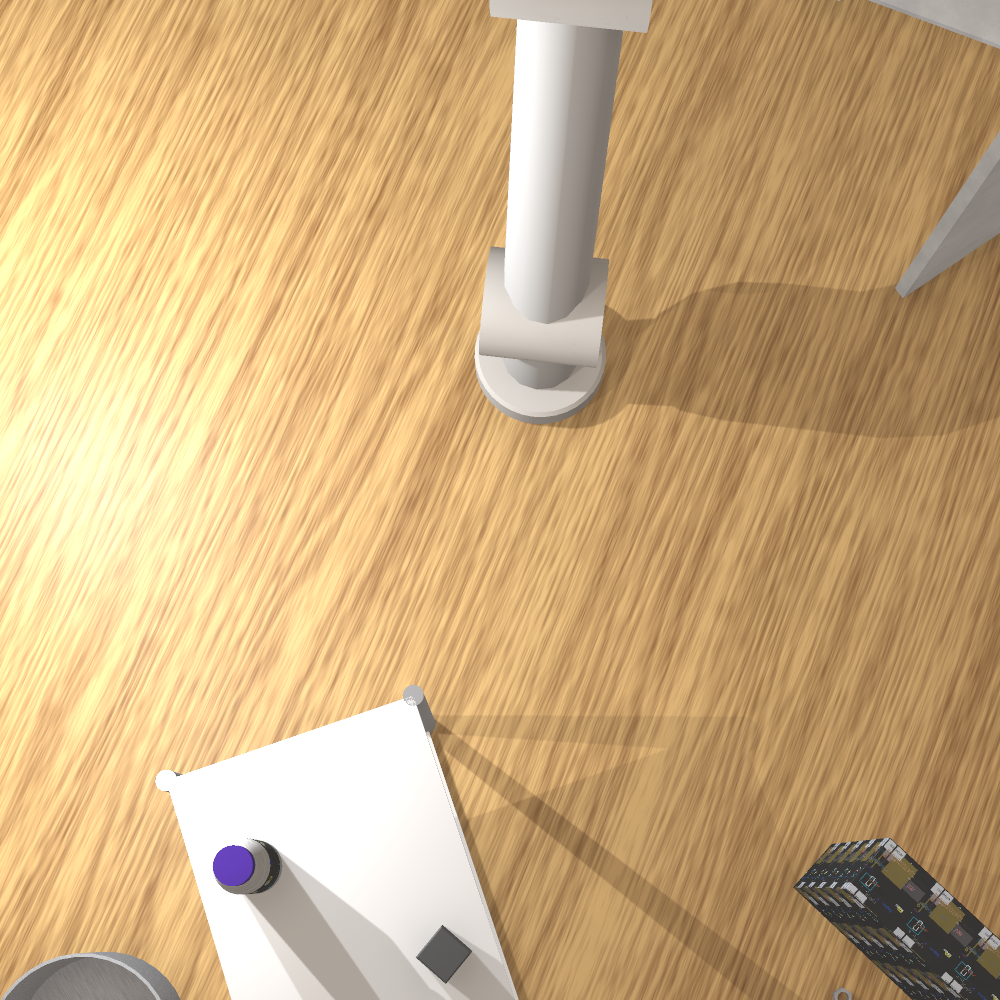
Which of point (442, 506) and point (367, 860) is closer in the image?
point (367, 860)

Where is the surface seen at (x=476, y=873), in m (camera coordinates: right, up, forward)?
(-0.023, -0.361, 1.610)

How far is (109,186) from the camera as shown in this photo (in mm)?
1783

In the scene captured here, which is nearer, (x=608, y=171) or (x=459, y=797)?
(x=459, y=797)

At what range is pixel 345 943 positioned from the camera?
135.3cm

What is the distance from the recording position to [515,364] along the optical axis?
1649 millimetres

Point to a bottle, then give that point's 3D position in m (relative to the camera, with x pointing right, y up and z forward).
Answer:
[247, 866], at (-0.189, -0.274, 1.246)

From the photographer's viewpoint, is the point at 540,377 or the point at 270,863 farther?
the point at 540,377

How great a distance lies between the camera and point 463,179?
5.855 ft

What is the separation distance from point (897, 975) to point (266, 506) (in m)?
0.763

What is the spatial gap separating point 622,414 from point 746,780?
1.287 ft

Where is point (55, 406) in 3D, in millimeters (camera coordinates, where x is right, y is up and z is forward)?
(-461, 97, 1729)

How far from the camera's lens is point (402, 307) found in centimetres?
175.3

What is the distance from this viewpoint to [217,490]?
1.709 metres

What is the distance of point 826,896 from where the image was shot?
1494mm

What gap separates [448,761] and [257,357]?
18.28 inches

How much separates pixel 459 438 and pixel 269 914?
0.560 metres

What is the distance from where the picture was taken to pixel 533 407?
169.2 cm
